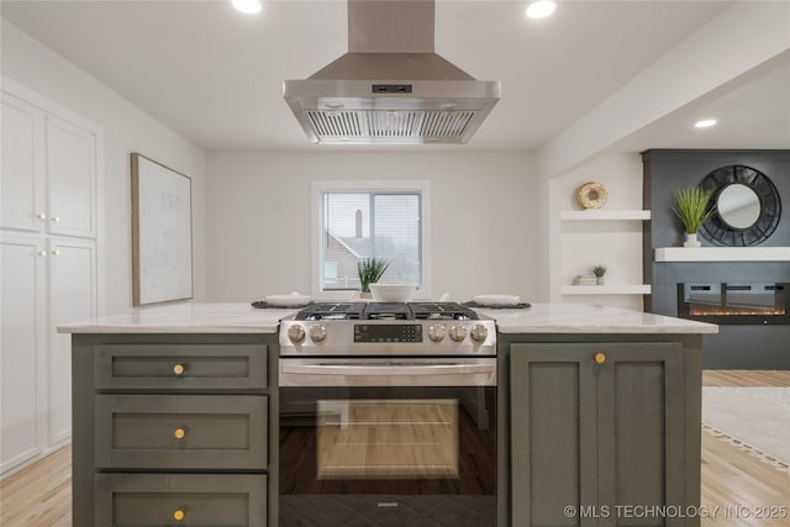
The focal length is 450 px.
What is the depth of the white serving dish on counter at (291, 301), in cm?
226.8
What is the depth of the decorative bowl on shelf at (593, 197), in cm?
491.8
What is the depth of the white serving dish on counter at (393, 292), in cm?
218.8
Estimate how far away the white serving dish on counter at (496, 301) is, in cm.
221.1
